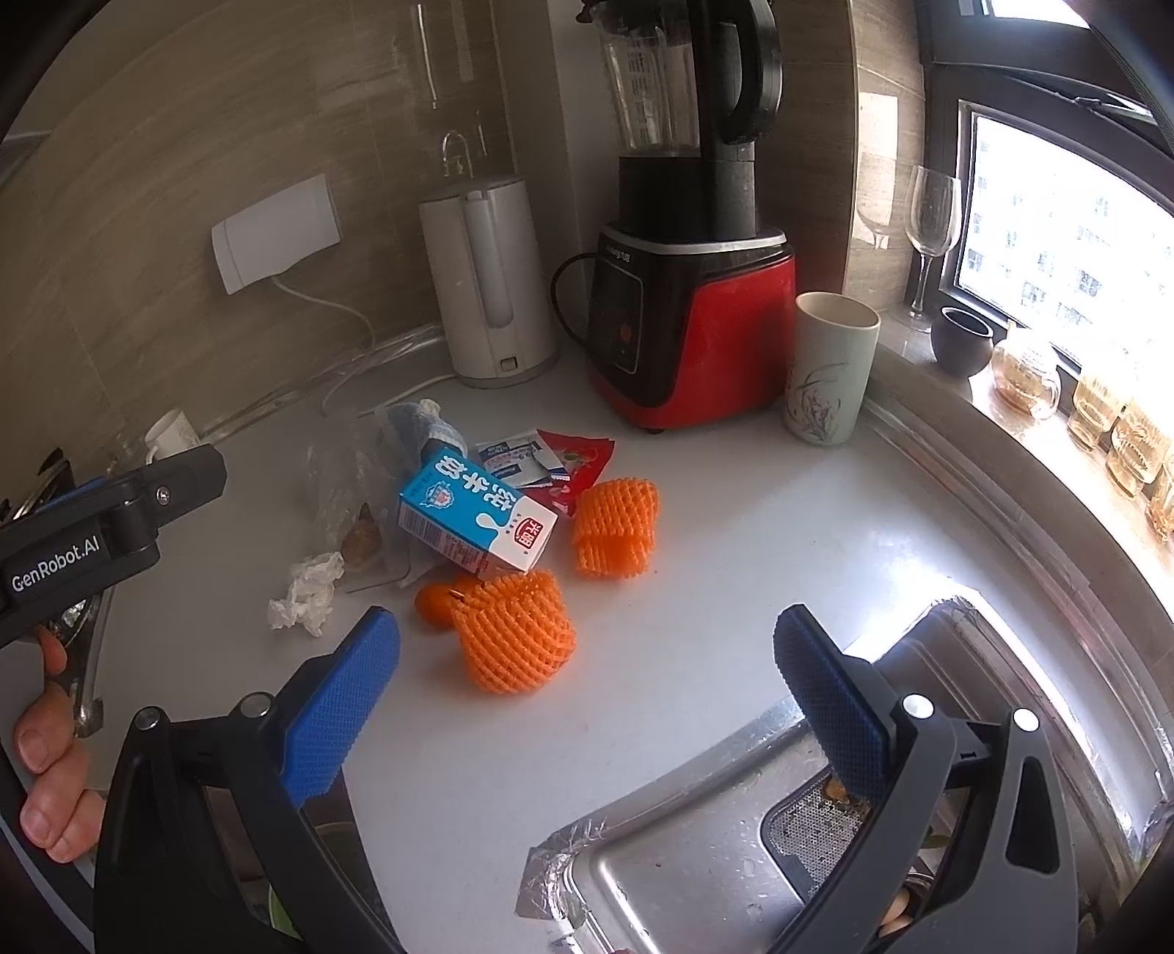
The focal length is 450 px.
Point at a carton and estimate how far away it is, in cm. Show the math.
Location: (478, 521)
Opposite edges: (411, 475), (538, 561)
Apparent size = sqrt((538 - 411)^2 + (561 - 475)^2) = 153 px
Real size: about 11.2 cm
Distance from the camera = focal length * real size / apparent size = 450 * 11.2 / 153 = 32.9 cm
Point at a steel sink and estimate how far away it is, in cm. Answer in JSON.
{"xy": [734, 821], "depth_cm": 20.4}
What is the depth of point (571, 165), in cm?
43.9
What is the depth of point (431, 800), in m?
0.23
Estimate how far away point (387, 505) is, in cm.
35.3
